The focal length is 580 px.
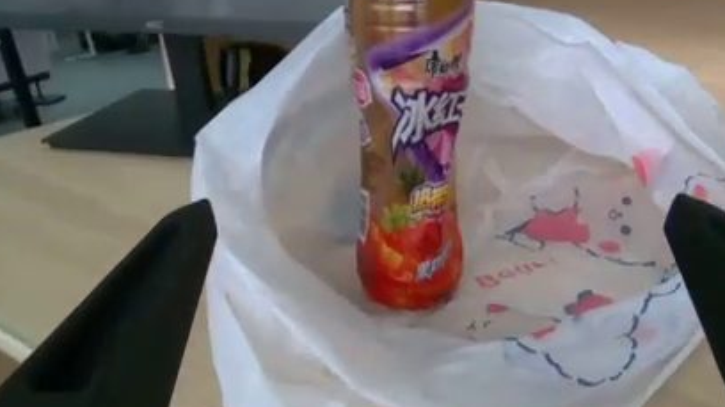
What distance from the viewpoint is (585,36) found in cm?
39.8

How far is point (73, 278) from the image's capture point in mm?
419

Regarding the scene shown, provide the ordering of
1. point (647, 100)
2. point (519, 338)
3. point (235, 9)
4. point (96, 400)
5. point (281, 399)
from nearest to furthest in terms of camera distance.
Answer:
point (96, 400) → point (281, 399) → point (519, 338) → point (647, 100) → point (235, 9)

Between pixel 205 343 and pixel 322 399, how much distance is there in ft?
0.394

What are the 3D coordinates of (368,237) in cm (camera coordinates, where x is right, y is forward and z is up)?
(0.5, 33.6, -2.0)

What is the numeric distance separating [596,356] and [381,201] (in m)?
0.135

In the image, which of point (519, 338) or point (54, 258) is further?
point (54, 258)

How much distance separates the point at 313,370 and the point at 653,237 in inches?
10.28

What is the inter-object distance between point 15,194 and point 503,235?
0.446 meters

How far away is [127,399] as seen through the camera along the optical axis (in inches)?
3.22

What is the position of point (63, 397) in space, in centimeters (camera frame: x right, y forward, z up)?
(-3.7, 7.4, -2.4)

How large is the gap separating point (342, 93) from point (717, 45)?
372 millimetres

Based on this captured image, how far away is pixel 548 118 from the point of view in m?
0.417

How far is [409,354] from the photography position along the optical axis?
0.304 meters

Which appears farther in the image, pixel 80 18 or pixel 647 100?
pixel 80 18

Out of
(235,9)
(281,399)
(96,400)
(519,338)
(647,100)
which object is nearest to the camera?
(96,400)

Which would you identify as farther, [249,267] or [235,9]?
[235,9]

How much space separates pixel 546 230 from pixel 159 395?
14.52 inches

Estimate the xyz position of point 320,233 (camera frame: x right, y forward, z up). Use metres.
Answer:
(-0.028, 0.408, -0.022)

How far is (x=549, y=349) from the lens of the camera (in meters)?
0.280

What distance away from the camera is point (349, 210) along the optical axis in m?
0.421

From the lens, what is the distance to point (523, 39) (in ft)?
1.336

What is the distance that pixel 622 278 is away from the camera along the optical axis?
358 millimetres
